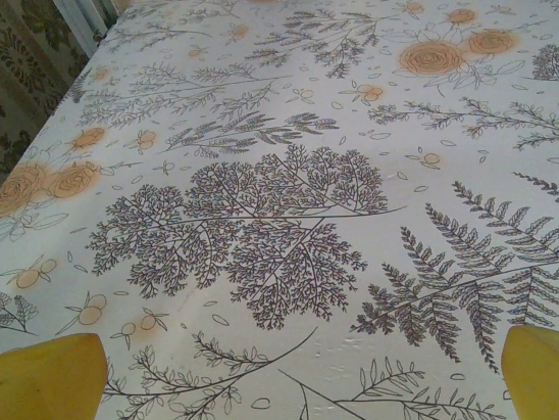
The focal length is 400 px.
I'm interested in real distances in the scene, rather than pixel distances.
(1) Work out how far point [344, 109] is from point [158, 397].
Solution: I get 18.0 cm.
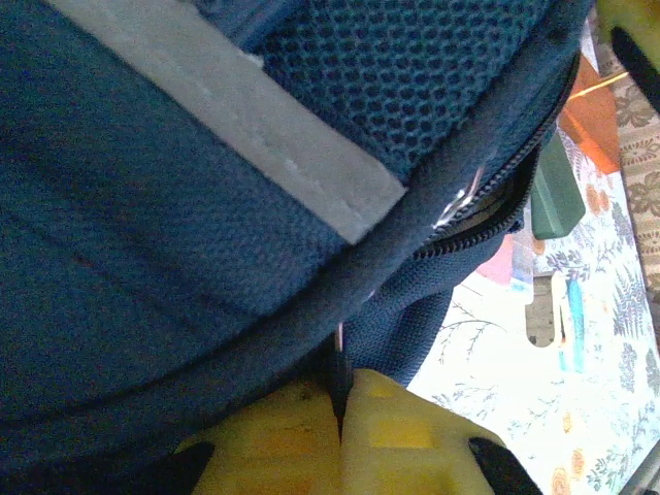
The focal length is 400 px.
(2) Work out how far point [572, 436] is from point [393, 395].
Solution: I get 37.3 cm.
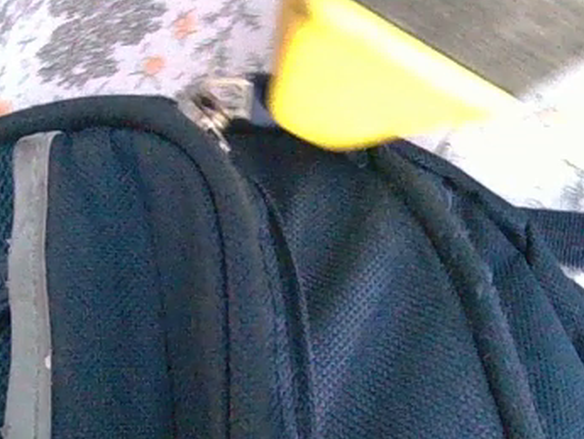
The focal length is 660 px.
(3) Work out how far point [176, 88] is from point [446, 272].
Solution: I get 22.3 cm.
